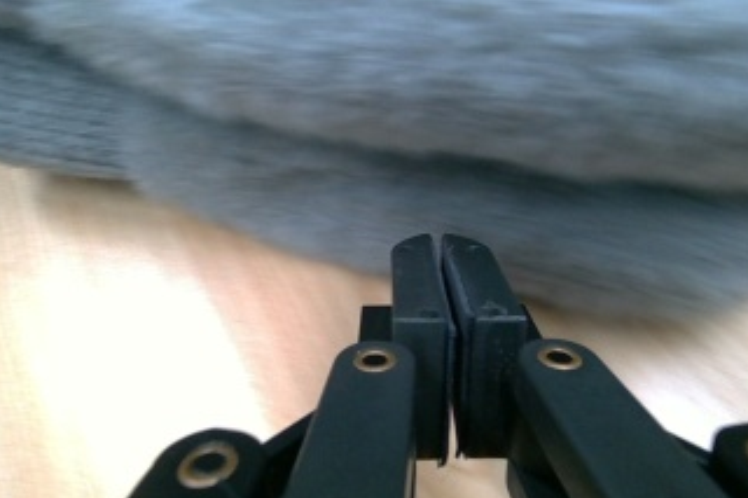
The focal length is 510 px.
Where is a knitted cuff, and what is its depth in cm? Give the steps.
Location: (17, 106)
Endpoints: (16, 165), (38, 45)
Size in pixels = √((38 - 16)² + (165 - 45)²) = 122 px
Real size ≈ 3.3 cm
Distance = focal length · real size / size in pixels = 510 · 3.3 / 122 = 13.8 cm
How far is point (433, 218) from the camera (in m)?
0.102
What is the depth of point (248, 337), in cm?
13.0
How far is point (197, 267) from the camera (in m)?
0.141
